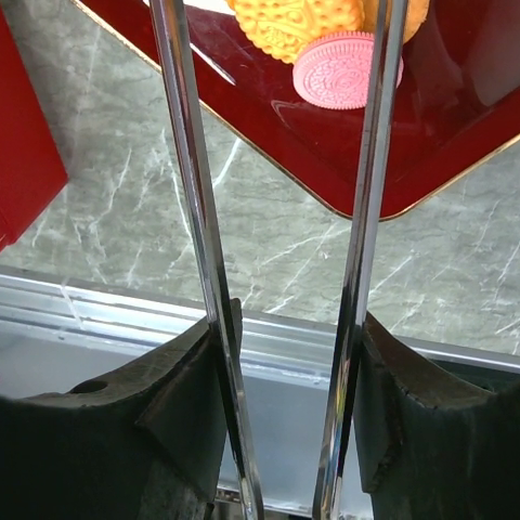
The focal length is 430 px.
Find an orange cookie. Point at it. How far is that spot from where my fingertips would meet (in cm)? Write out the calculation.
Where the fingertips would meet: pixel (291, 310), depth ≈ 14.9 cm
Orange cookie: pixel (281, 27), depth ≈ 16.1 cm
Ahead = object depth - fingertip depth = 16.1 - 14.9 = 1.2 cm
Right of the fingertips ≈ -0.5 cm
Down from the fingertips ≈ -10.6 cm
Distance = sqrt(ahead^2 + right^2 + down^2) = sqrt(1.2^2 + (-0.5)^2 + (-10.6)^2) = 10.7 cm
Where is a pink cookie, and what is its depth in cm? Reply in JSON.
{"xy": [332, 70], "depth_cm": 16.9}
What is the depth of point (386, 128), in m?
0.093
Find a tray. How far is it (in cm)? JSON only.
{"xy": [495, 67], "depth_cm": 18.1}
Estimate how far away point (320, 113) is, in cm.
20.7
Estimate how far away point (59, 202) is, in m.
0.277
